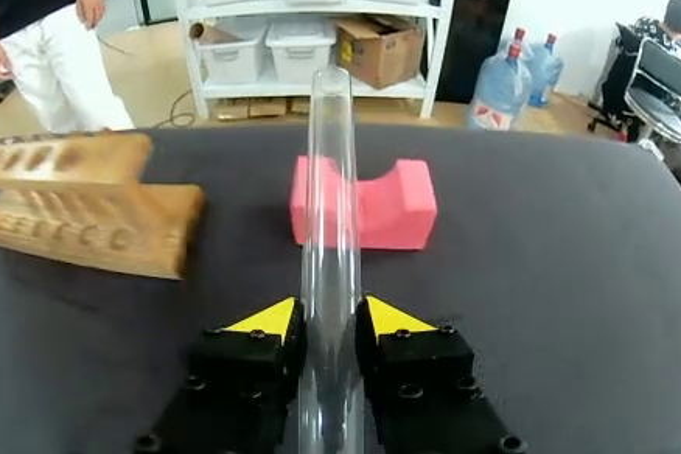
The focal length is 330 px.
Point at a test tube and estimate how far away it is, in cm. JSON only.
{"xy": [331, 391], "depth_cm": 9.1}
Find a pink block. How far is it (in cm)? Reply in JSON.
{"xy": [397, 204], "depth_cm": 18.4}
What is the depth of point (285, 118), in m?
1.569
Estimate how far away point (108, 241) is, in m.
0.175
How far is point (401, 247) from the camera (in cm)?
20.1
